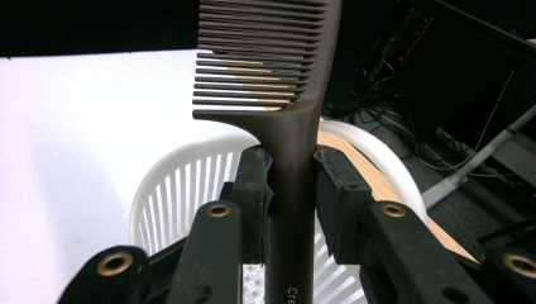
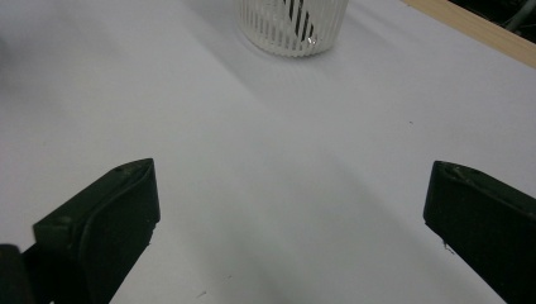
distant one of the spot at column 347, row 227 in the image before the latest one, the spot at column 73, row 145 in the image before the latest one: the spot at column 73, row 145 in the image before the latest one
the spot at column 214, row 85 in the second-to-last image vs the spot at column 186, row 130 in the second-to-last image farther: the spot at column 186, row 130 in the second-to-last image
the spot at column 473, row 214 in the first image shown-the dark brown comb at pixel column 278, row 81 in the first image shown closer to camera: the dark brown comb at pixel column 278, row 81 in the first image shown
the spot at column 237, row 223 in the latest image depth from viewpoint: 192 millimetres
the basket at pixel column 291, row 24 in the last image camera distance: 251 millimetres
